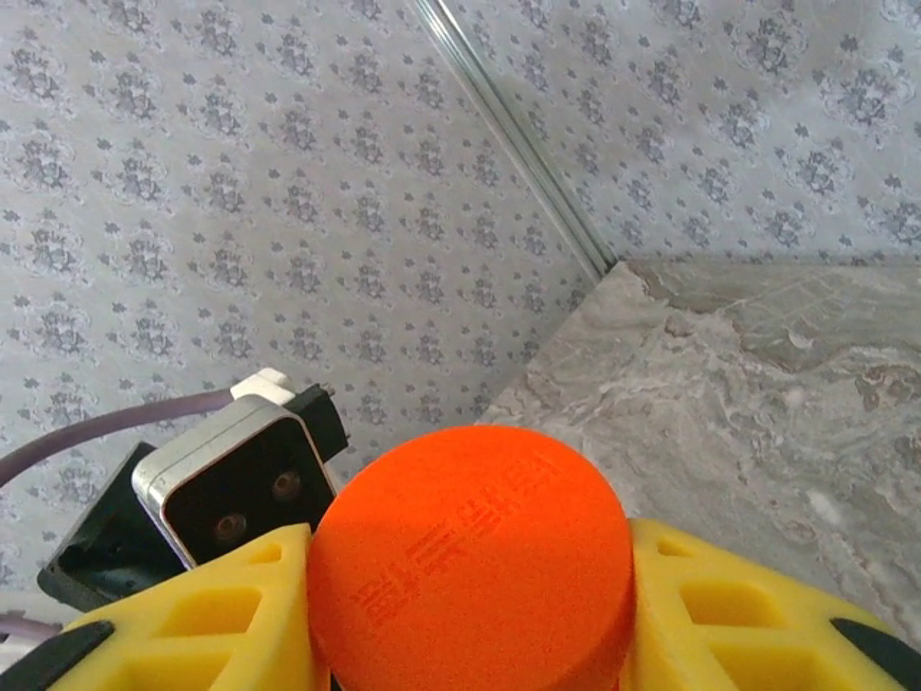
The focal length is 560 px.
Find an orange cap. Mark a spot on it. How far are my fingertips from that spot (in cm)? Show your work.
Where the fingertips would meet: pixel (468, 559), depth ~ 9.3 cm
Orange cap: pixel (471, 562), depth ~ 7.9 cm
Forward = object depth - fingertip depth = 7.9 - 9.3 = -1.4 cm
Right of the fingertips ~ 0.0 cm
Down from the fingertips ~ -0.5 cm
Distance = sqrt(forward**2 + right**2 + down**2) = sqrt((-1.4)**2 + 0.0**2 + (-0.5)**2) = 1.5 cm
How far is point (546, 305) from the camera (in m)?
0.880
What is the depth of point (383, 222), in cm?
74.4
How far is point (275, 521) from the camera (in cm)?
15.6
